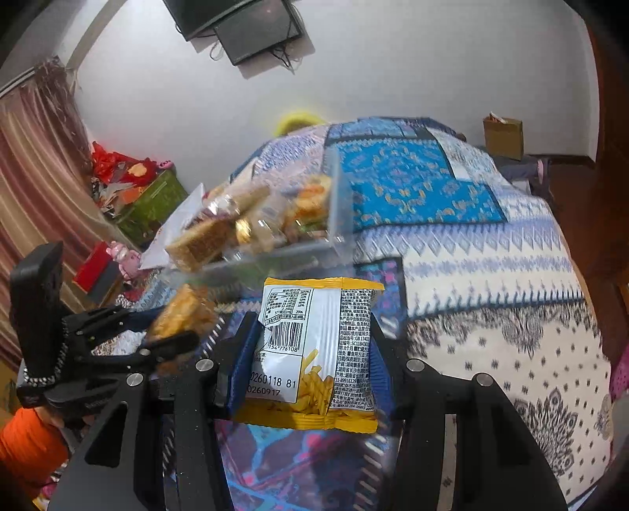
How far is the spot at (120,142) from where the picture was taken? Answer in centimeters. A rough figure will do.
135 centimeters
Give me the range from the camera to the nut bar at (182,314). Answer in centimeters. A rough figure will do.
19 centimeters
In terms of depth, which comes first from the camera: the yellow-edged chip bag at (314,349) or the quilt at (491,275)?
The yellow-edged chip bag
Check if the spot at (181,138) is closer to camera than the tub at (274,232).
No
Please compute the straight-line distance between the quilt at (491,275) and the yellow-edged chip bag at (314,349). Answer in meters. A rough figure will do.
0.19 meters
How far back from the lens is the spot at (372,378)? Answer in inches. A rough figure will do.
3 inches
